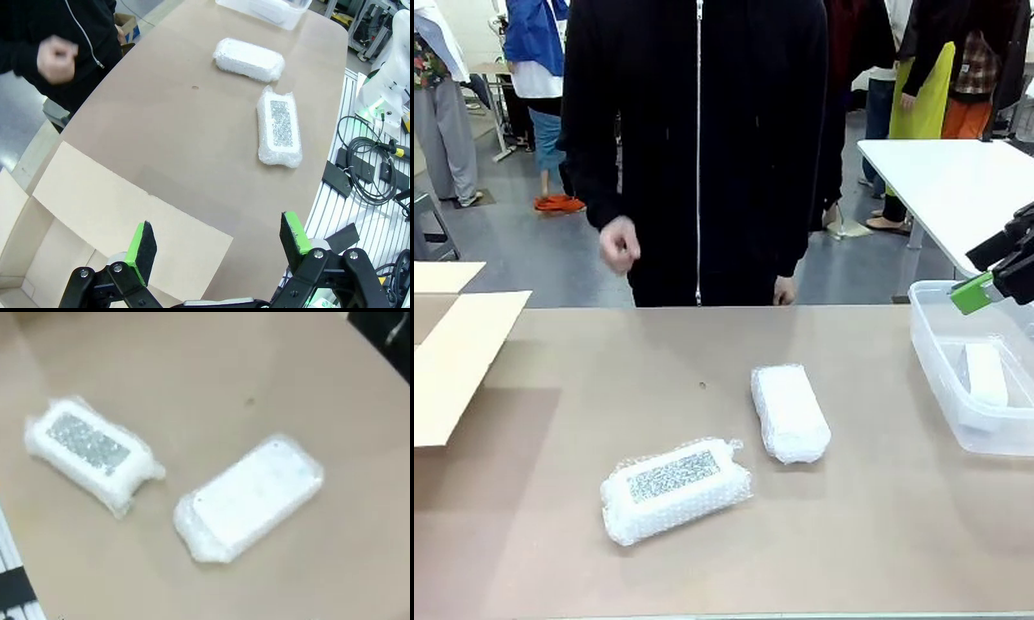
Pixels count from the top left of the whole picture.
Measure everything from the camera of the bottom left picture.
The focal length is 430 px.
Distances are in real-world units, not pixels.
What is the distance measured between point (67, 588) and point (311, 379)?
42.7cm

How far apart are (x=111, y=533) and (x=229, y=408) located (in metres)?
0.23

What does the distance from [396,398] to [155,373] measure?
34.7cm

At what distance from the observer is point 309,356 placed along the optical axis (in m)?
0.61

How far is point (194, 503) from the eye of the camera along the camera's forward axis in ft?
1.62

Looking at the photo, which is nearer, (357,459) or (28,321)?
(357,459)

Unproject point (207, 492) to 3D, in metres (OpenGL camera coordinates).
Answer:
(0.004, -0.030, -0.499)

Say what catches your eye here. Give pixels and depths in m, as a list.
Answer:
- grey speckled panel (89, 450): 0.509 m

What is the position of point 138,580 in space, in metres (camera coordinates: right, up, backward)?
(-0.075, -0.131, -0.481)

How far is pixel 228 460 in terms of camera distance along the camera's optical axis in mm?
542

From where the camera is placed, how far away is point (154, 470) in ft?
1.68

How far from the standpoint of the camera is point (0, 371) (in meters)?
0.67

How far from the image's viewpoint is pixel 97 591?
47.9cm

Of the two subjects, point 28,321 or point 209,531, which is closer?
point 209,531

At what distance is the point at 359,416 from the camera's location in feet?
1.83

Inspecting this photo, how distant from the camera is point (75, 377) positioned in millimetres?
637

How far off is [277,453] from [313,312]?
11.21 inches
